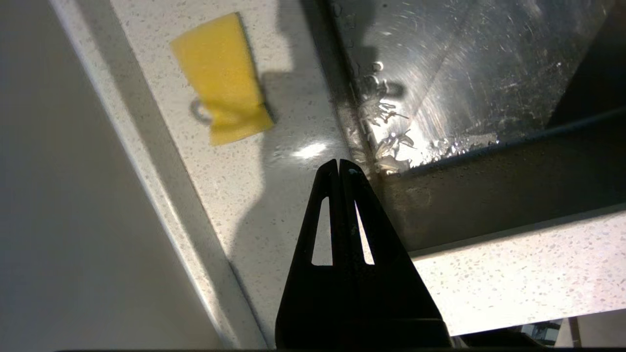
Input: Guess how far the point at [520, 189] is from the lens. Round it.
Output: About 0.35 meters
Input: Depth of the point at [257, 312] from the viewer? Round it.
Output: About 0.34 meters
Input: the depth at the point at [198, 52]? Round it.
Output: About 0.28 meters
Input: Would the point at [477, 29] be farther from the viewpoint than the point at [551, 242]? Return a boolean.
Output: True
